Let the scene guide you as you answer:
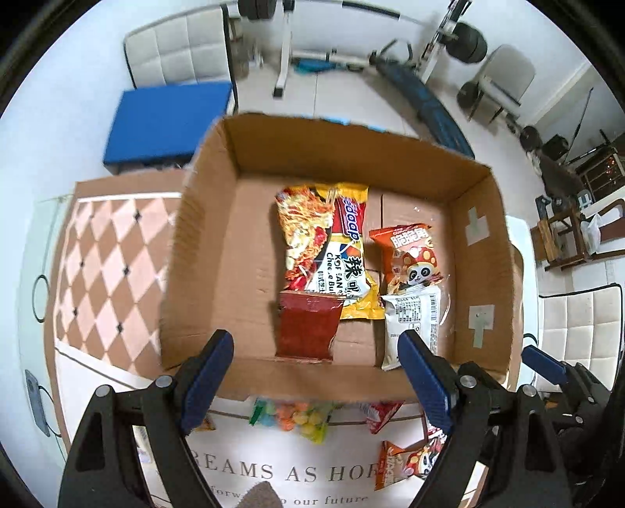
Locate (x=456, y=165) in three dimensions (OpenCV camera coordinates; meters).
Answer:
(0.168, -0.120, 0.232)

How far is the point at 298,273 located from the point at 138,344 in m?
0.239

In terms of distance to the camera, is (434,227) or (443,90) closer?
(434,227)

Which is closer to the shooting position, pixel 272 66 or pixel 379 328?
pixel 379 328

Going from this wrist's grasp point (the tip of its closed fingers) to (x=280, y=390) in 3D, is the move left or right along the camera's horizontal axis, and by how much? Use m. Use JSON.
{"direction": "left", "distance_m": 0.026}

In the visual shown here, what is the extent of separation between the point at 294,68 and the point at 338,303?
186.8 centimetres

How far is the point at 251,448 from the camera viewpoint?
23.0 cm

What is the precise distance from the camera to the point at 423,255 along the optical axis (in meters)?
0.249

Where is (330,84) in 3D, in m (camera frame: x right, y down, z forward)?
(0.105, -1.256, 1.317)

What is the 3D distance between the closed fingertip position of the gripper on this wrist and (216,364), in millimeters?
58

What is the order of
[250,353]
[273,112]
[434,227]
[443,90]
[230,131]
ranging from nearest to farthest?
[230,131] < [250,353] < [434,227] < [273,112] < [443,90]

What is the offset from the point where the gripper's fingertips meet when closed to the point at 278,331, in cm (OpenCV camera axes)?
(-4.1, 3.9, 13.0)

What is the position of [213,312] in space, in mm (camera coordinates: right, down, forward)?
(-117, 54, 256)

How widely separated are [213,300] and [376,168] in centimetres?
24.8

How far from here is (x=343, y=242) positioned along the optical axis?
0.252 meters

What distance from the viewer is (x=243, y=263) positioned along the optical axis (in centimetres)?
27.3

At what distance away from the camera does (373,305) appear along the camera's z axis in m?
0.259

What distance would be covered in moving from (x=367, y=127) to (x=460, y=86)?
2227 mm

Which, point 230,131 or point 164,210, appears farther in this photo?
point 164,210

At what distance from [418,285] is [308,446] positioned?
24.2 cm

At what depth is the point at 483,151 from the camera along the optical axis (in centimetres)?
134.2

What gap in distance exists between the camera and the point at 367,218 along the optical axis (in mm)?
300

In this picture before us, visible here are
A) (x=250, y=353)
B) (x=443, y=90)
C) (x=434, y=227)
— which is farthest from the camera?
(x=443, y=90)

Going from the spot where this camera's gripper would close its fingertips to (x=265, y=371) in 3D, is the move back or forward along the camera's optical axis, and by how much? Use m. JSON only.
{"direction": "forward", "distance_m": 0.078}

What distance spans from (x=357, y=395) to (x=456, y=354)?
0.187 m

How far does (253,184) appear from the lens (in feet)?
0.968

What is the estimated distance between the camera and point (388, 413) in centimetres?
22.0
